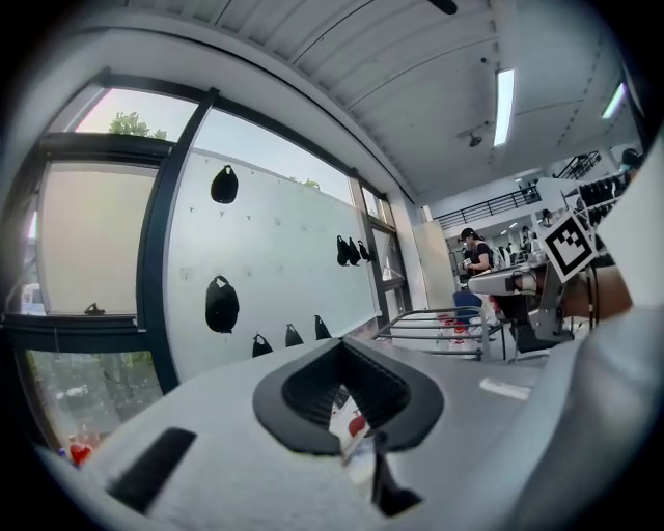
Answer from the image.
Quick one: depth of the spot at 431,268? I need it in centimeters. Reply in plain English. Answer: The distance from the camera to the spot at 431,268 is 207 cm.
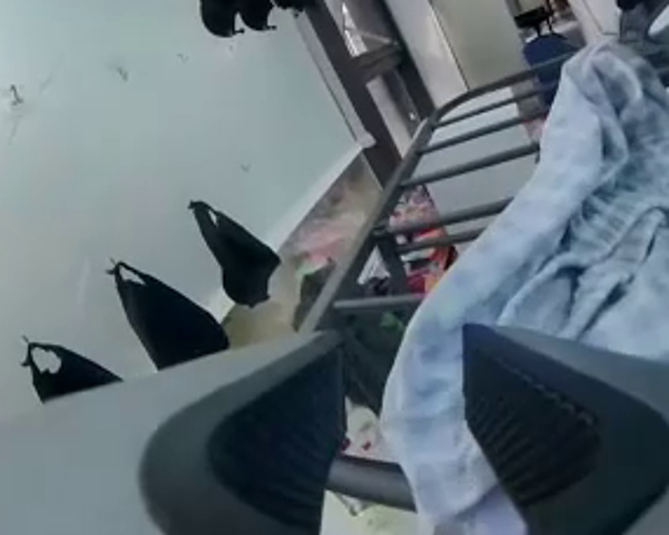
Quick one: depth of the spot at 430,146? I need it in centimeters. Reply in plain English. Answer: The distance from the camera to the spot at 430,146 is 51 cm.
